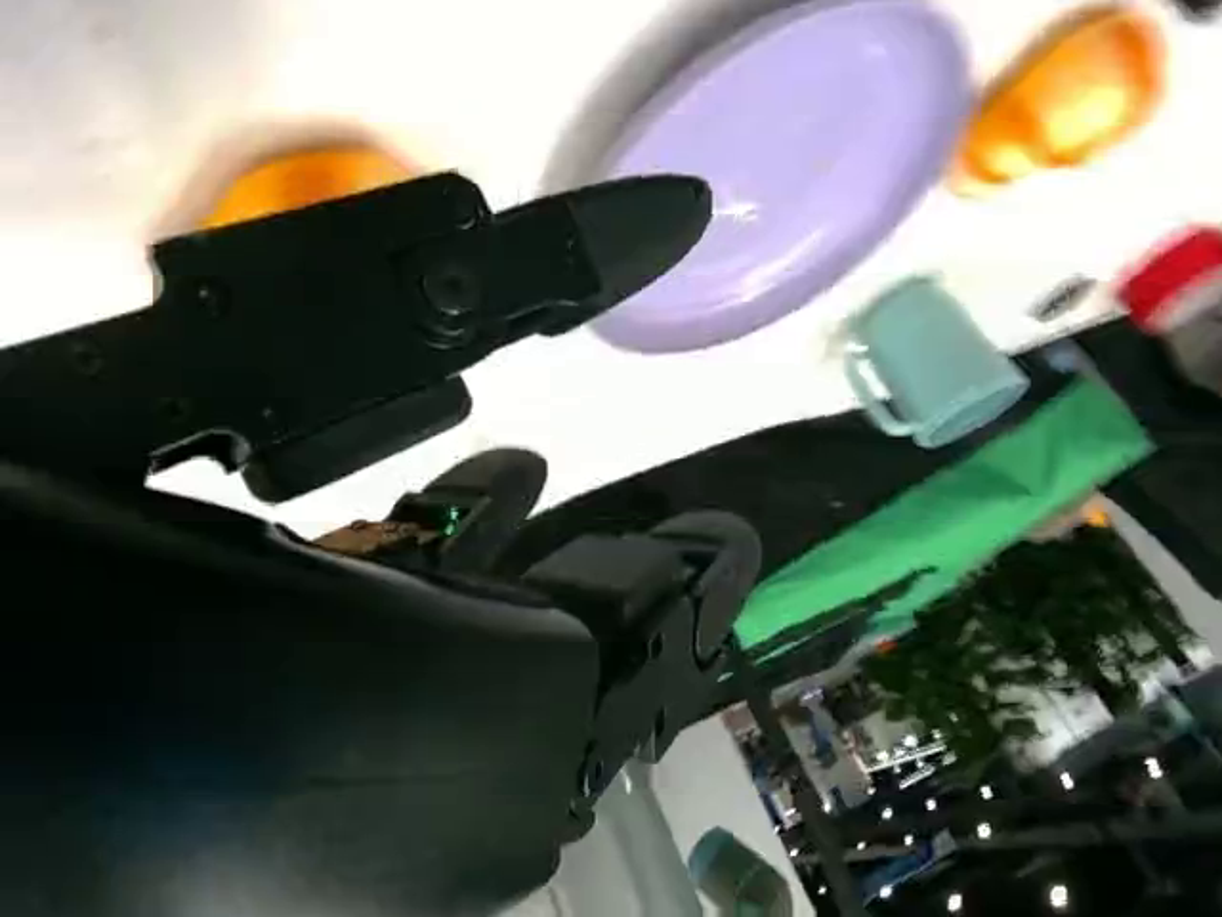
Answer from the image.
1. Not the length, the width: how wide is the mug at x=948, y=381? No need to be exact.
122mm
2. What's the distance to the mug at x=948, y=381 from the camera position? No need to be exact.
498mm
